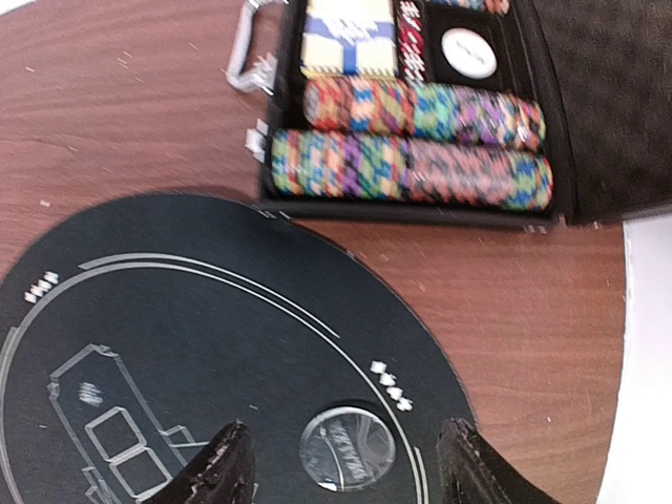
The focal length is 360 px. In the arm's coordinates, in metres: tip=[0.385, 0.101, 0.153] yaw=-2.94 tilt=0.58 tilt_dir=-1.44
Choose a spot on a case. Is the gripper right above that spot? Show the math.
Case: pixel (589, 58)
Going straight down, the gripper lands at: (336, 367)
Offset right in the image ~ 0.192 m
Offset up in the image ~ 0.211 m
Image right, in the arm's axes = (cos(yaw), sin(yaw)) = (cos(-2.94), sin(-2.94)) = (-0.980, -0.200)
Image up, in the arm's axes = (-sin(yaw), cos(yaw)) = (0.200, -0.980)
Move = offset right * image right + offset up * image up = 0.192 * (-0.980, -0.200) + 0.211 * (0.200, -0.980) = (-0.146, -0.245) m
Target = tip + move = (0.385, 0.101) + (-0.146, -0.245) = (0.239, -0.144) m
Length of the move = sqrt((-0.146)**2 + (-0.245)**2) = 0.285 m
Lined up (within 0.02 m)? 0.285 >= 0.02, so no
